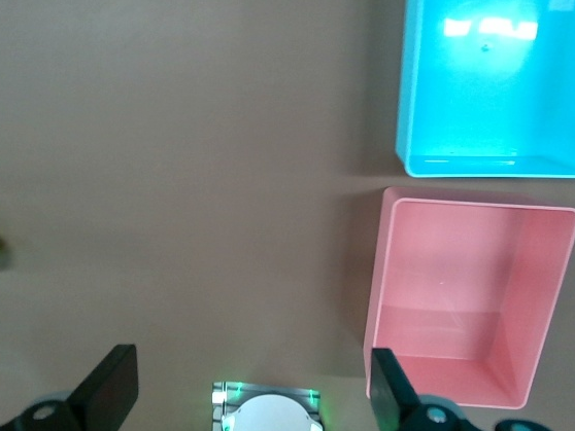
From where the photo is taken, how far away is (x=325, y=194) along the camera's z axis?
0.611 m

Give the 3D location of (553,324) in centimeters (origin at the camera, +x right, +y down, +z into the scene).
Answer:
(44.4, 18.2, 66.4)

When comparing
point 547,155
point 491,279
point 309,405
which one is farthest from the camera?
point 309,405

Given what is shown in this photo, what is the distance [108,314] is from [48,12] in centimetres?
47.6

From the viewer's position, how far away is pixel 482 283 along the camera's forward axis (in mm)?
646

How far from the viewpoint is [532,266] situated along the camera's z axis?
0.596 m

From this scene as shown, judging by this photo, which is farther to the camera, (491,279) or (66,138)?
(491,279)

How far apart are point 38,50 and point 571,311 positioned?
91.8cm

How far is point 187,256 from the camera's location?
2.125ft

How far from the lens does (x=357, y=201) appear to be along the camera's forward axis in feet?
2.008

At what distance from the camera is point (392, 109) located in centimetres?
57.0

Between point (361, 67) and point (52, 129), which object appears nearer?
point (361, 67)

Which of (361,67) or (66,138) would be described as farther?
(66,138)

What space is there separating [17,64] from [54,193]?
19.5 cm

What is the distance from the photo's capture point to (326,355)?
0.695 metres

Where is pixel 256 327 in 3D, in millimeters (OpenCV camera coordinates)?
(-54, 192, 684)

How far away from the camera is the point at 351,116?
0.575 meters

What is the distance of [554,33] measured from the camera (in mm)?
534

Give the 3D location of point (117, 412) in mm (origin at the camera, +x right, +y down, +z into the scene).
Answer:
(-57, 66, 133)

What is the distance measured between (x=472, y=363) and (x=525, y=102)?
43.1 cm

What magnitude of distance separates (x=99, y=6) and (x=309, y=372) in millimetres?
663

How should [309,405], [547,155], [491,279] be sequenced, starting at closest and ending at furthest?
1. [547,155]
2. [491,279]
3. [309,405]

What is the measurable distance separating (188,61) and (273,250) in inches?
12.21
